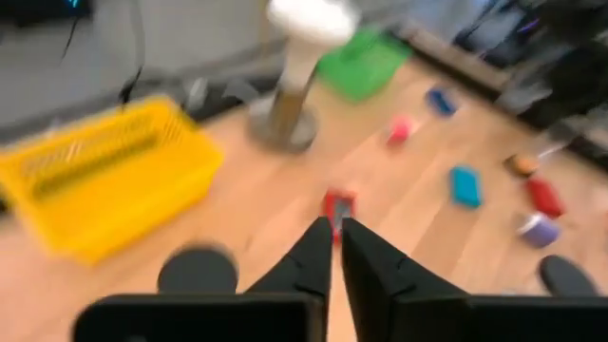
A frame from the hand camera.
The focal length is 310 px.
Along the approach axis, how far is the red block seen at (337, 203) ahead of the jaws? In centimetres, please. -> 22.6
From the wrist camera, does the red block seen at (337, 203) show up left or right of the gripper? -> right
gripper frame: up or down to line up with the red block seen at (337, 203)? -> down
